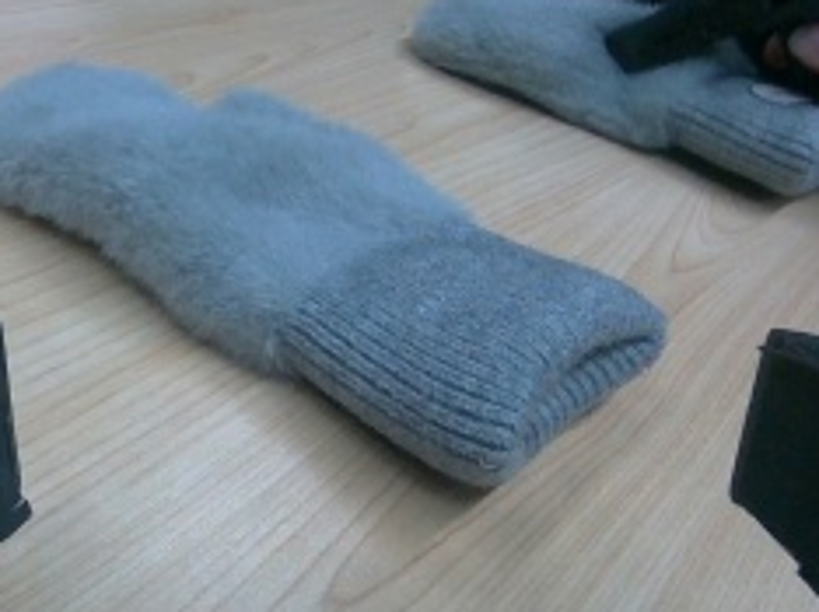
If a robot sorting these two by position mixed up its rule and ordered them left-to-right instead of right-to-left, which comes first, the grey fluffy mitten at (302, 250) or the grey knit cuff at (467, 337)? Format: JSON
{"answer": "the grey fluffy mitten"}

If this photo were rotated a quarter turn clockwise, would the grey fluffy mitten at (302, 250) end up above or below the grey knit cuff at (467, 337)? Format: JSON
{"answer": "above"}

